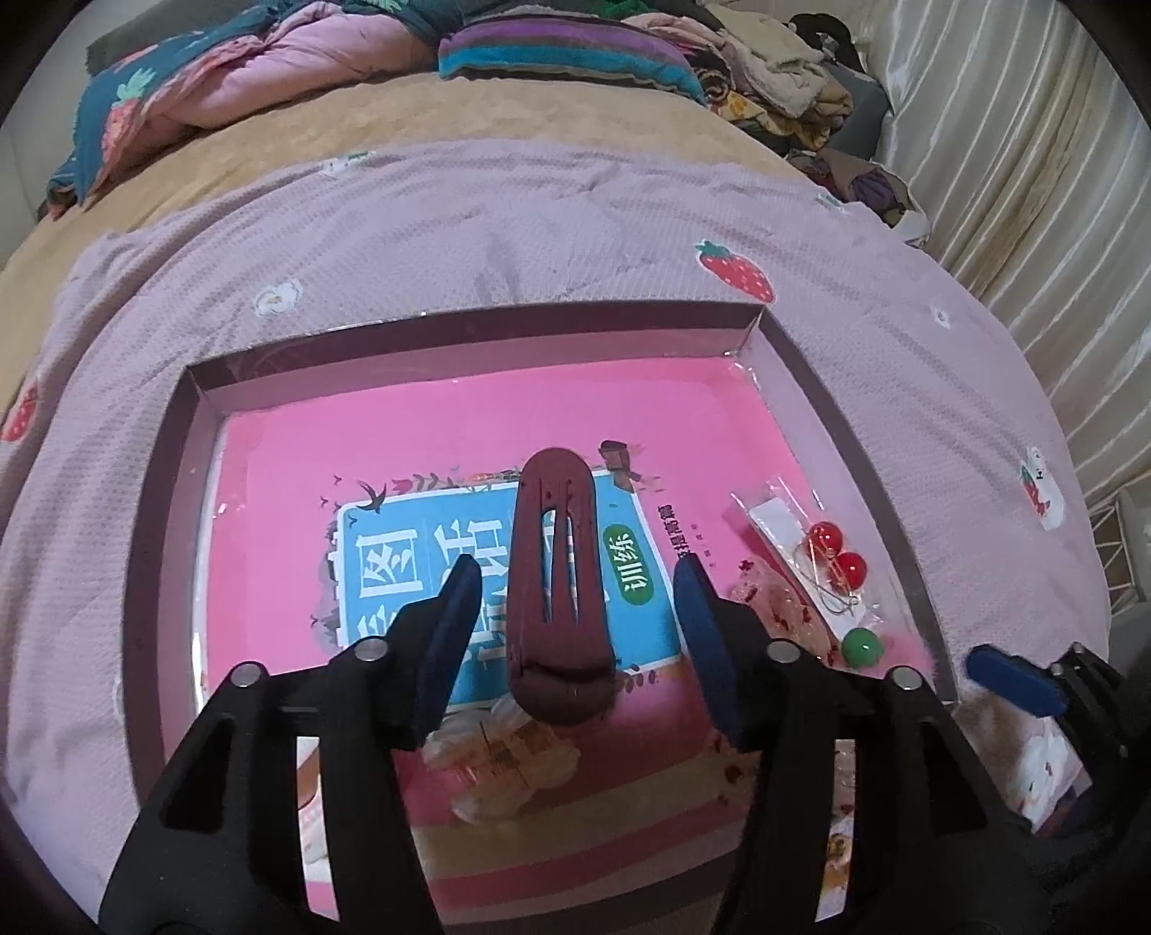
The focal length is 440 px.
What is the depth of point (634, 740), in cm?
13.1
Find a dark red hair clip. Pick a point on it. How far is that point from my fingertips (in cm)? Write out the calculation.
Where the fingertips would meet: at (573, 574), depth ~ 13.1 cm
Dark red hair clip: at (557, 583), depth ~ 14.8 cm
Ahead = object depth - fingertip depth = 14.8 - 13.1 = 1.7 cm
Right of the fingertips ~ -0.5 cm
Down from the fingertips ~ 0.8 cm
Distance = sqrt(ahead**2 + right**2 + down**2) = sqrt(1.7**2 + (-0.5)**2 + 0.8**2) = 1.9 cm
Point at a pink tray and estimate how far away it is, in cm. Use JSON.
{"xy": [497, 337], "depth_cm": 19.7}
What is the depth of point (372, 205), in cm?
27.5
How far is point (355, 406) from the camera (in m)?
0.19
